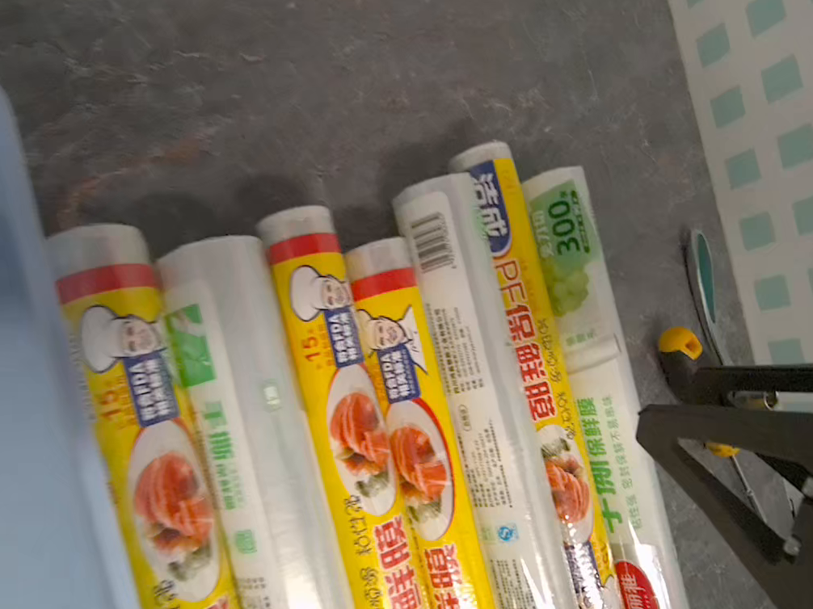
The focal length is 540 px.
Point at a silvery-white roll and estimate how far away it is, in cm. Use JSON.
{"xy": [221, 302], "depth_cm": 22.8}
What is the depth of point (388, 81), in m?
0.340
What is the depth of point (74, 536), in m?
0.228
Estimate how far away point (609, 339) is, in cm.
33.8
